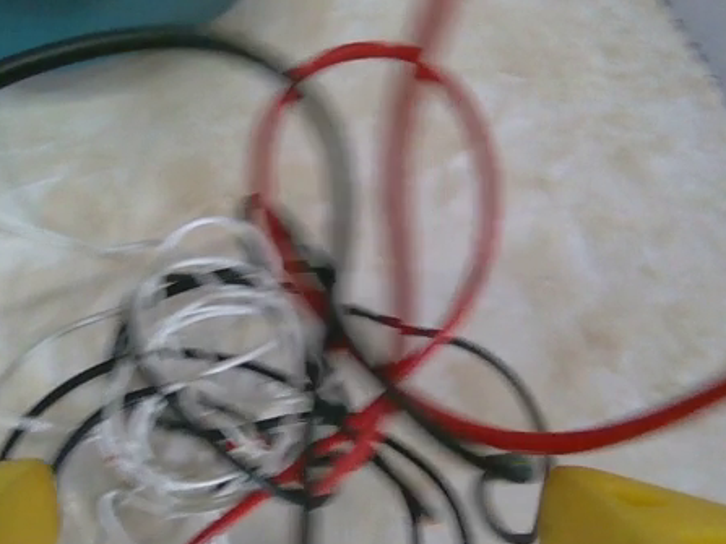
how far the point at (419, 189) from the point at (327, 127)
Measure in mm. 50 mm
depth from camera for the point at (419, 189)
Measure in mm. 291 mm
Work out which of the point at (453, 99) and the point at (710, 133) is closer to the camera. the point at (453, 99)
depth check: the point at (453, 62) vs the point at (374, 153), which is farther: the point at (453, 62)
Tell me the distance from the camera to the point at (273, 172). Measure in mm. 250 mm
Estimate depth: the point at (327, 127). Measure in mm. 274 mm
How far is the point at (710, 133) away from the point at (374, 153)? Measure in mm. 298 mm
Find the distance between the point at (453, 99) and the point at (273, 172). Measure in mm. 121 mm
